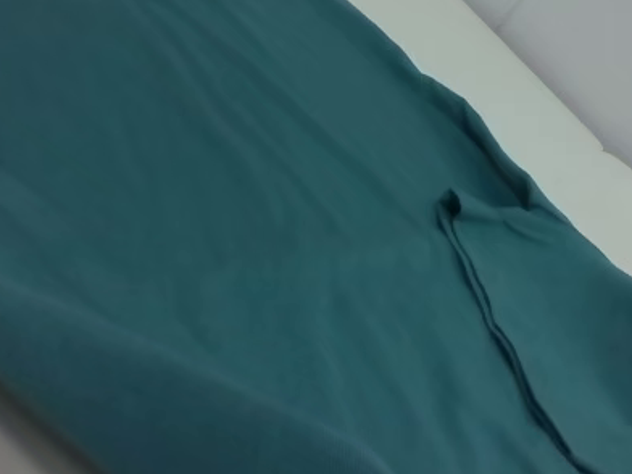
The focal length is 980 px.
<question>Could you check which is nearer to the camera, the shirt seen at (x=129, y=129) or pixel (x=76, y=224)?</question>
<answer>pixel (x=76, y=224)</answer>
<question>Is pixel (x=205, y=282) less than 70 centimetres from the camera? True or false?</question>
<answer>true</answer>
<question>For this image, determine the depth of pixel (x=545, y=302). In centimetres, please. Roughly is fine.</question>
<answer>around 54 centimetres</answer>
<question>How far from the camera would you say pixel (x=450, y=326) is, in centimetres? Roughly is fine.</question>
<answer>around 45 centimetres</answer>
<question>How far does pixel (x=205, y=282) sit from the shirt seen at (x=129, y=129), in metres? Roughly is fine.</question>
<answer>around 0.09 metres</answer>
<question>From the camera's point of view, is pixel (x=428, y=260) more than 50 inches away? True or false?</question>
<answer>false</answer>
